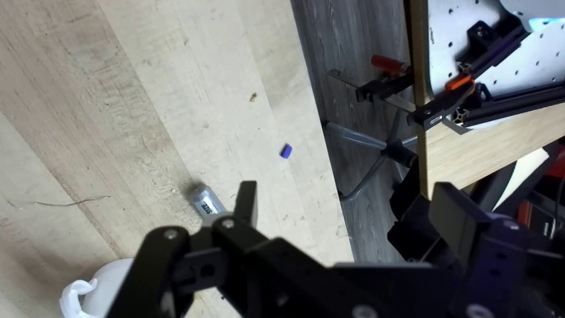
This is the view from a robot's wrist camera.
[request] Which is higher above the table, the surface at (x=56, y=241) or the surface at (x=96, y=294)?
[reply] the surface at (x=96, y=294)
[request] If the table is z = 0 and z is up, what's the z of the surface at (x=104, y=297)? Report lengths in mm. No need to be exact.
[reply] roughly 45 millimetres
